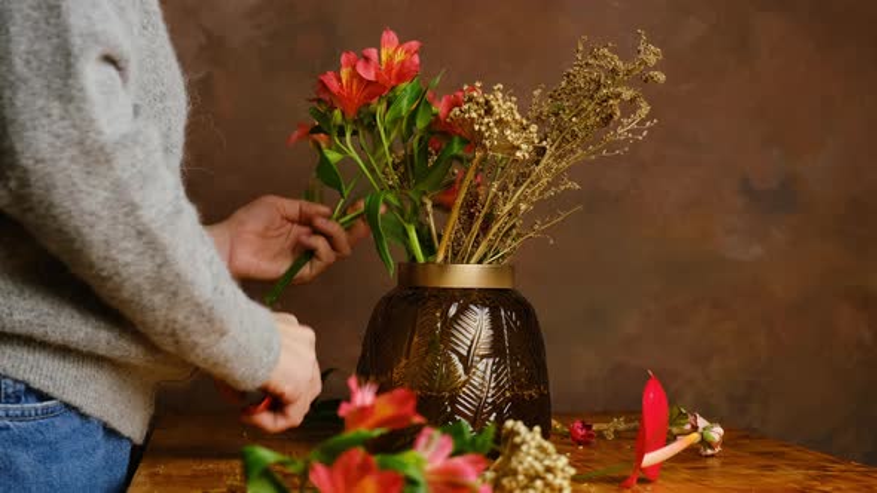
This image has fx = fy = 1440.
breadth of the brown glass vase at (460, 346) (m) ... 0.18
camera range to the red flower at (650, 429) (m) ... 1.23
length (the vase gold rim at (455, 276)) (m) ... 0.11
